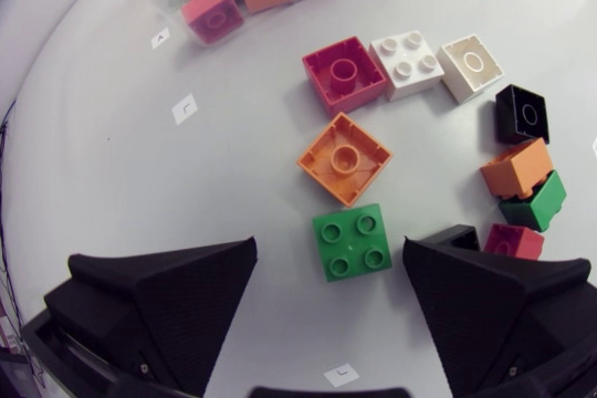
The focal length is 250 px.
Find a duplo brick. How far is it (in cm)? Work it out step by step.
Location: (351, 242)
Edge pixels: (319, 250), (385, 235)
Span in the image = √((385 - 319)² + (250 - 235)²) = 68 px
Physical span ≈ 3.1 cm
Depth = focal length × physical span / span in the image = 250 × 3.1 / 68 = 11.4 cm
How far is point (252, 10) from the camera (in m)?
0.127
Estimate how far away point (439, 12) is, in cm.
14.0
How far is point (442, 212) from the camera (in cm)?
12.9
